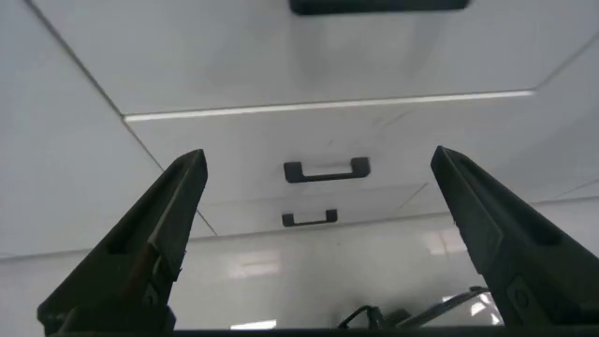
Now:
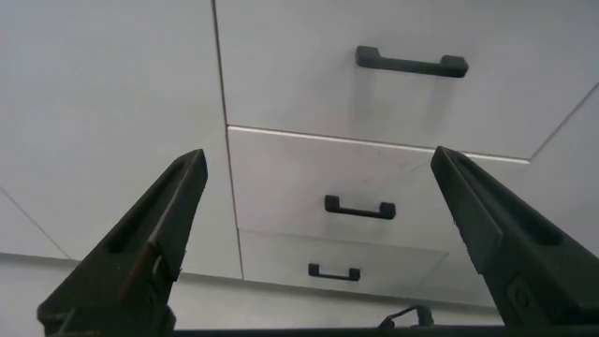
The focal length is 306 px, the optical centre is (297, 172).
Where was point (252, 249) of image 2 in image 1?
[216, 215]
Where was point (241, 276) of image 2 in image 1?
[214, 233]
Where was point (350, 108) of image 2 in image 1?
[295, 68]
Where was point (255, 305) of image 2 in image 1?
[237, 252]
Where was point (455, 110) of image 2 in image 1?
[444, 51]
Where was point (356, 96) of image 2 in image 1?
[301, 52]
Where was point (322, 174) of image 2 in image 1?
[275, 144]
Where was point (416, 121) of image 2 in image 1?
[390, 71]
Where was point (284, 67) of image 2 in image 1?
[177, 28]
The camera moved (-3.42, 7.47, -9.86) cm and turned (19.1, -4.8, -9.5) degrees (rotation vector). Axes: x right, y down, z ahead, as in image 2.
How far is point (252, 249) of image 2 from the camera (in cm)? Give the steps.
Same point in image 1: (216, 215)
Lens distortion: small
Without the rotation = (216, 215) rotated by (-19.1, 4.8, 9.5) degrees = (221, 312)
Disparity in y = 312 − 249 = 63 px
Pixels from centre = 312 − 172 = 140 px
Depth = (focal length × move down − pixels from centre × move ahead) ÷ disparity = (306 × 7.47 − 140 × (-9.86)) ÷ 63 = (2285.82 − (-1380.4)) ÷ 63 = 3666.22 ÷ 63 = 58.2 cm
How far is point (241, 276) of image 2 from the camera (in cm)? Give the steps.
Same point in image 1: (214, 233)
Lens distortion: small
Without the rotation = (214, 233) rotated by (-19.1, 4.8, 9.5) degrees = (214, 333)
Disparity in y = 333 − 276 = 57 px
Pixels from centre = 333 − 172 = 161 px
Depth = (focal length × move down − pixels from centre × move ahead) ÷ disparity = (306 × 7.47 − 161 × (-9.86)) ÷ 57 = (2285.82 − (-1587.46)) ÷ 57 = 3873.28 ÷ 57 = 68.0 cm
